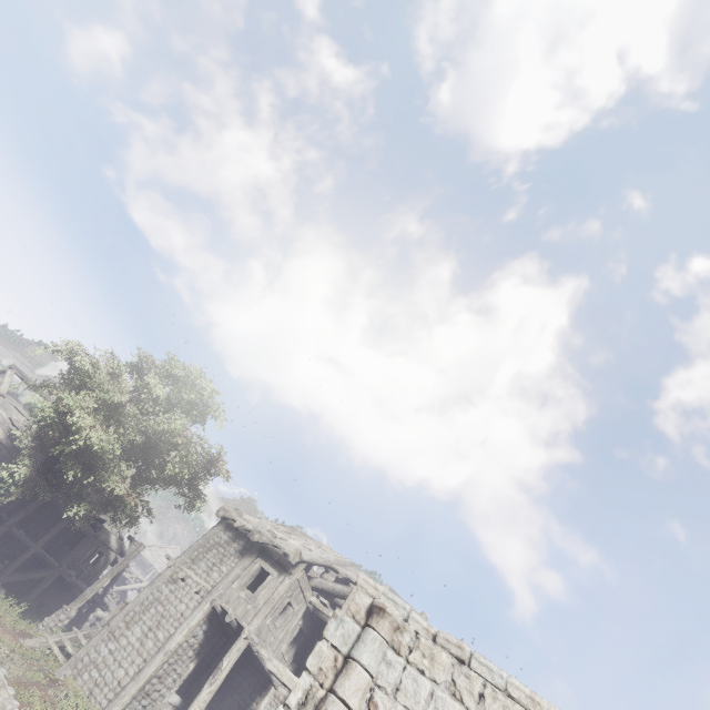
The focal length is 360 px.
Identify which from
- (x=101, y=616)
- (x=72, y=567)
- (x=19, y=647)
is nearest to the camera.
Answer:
(x=19, y=647)

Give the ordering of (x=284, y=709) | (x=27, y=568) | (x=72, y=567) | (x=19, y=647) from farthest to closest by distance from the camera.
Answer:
1. (x=72, y=567)
2. (x=27, y=568)
3. (x=19, y=647)
4. (x=284, y=709)

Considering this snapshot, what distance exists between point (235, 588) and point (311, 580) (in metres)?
3.84

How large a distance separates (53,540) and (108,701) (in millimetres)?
16579

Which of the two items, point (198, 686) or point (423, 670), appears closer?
point (423, 670)

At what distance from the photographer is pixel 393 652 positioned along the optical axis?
24.3ft

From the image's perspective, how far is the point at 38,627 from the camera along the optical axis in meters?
15.7

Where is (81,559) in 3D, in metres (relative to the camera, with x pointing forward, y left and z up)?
(25.53, 19.67, -14.72)

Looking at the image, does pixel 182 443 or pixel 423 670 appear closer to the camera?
pixel 423 670

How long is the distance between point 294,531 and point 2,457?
1772cm

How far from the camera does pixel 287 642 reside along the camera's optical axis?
15.9 m

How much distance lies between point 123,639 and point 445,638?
13360 millimetres

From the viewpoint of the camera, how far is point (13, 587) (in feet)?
72.8

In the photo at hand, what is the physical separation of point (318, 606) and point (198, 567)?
19.0 feet

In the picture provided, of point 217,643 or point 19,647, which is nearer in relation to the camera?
point 19,647

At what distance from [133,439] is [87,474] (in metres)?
3.07

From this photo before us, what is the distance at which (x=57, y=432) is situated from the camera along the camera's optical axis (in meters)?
14.6

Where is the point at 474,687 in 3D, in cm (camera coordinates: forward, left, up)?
(694, -233, -649)

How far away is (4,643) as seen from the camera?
12.3 m

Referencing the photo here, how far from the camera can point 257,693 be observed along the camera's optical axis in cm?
1570

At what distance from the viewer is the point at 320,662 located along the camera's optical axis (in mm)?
7254

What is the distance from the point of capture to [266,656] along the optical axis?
14.1 m

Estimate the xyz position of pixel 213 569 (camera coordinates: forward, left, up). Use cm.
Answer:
(1588, 633, -960)
